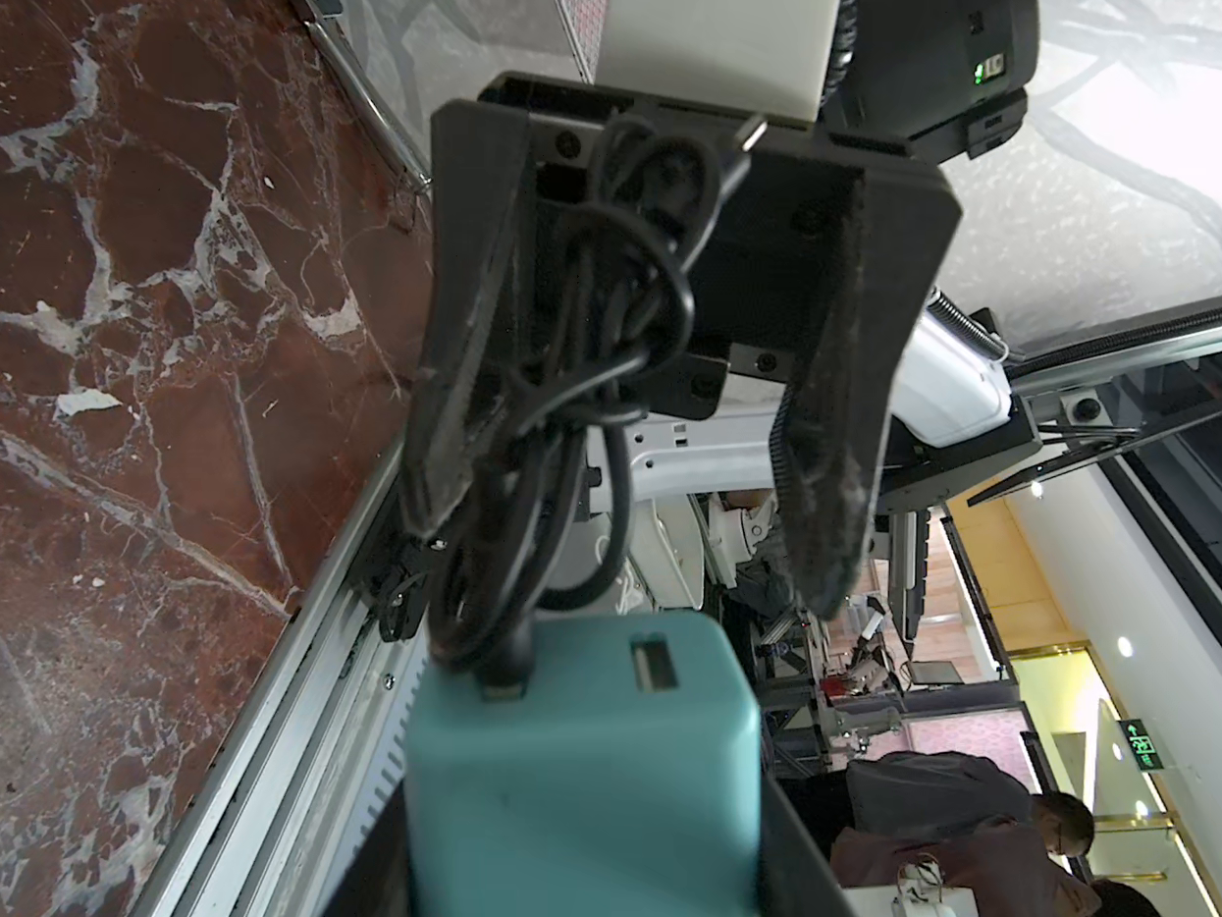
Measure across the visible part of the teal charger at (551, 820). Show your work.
True size ~ 3.8 cm
Edge pixels: (406, 820), (760, 820)
Size in the image = 760 - 406 = 354 px
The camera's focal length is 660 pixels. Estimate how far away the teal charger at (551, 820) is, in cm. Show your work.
Distance = focal length * true size / size in the image = 660 * 3.8 / 354 = 7.1 cm
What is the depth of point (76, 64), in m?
0.334
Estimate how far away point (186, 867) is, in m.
0.301
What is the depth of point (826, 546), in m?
0.100
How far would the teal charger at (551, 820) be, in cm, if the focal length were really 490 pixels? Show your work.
Distance = focal length * true size / size in the image = 490 * 3.8 / 354 = 5.3 cm
